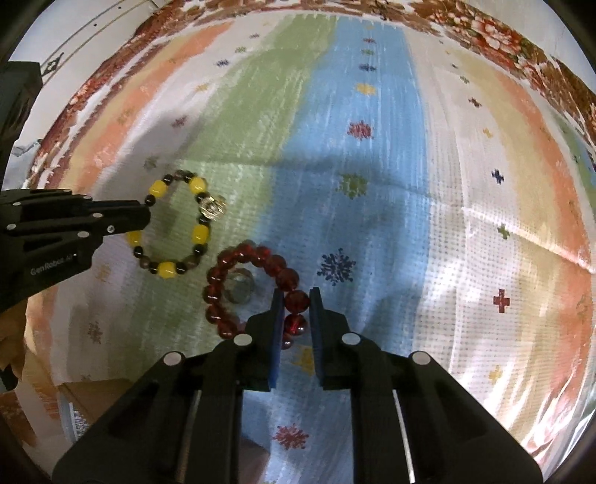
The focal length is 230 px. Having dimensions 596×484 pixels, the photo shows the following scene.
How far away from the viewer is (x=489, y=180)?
14.9cm

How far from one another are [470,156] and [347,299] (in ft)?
0.574

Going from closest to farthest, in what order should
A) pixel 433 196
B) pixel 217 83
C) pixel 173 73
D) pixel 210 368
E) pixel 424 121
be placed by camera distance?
pixel 210 368 → pixel 433 196 → pixel 424 121 → pixel 217 83 → pixel 173 73

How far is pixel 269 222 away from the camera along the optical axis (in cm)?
15.5

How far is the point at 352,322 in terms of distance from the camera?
0.425 feet

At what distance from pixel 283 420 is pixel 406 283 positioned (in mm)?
119

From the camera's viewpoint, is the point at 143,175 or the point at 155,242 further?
the point at 143,175

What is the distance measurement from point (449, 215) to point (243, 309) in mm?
160

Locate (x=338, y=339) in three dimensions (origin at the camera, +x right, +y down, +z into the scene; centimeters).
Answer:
(1.6, 3.7, 8.1)

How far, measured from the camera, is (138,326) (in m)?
0.140

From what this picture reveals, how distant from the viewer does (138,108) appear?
228 millimetres

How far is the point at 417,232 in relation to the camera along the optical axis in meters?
0.141

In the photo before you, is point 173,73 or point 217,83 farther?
point 173,73

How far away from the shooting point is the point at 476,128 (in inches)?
6.59

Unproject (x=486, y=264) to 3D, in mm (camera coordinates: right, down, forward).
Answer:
(144, 18, 130)

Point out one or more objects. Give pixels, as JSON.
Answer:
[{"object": "red bracelet", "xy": [238, 261]}, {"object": "cardboard box", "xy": [93, 395]}]

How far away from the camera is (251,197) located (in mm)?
163

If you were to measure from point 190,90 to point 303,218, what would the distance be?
23.5 cm
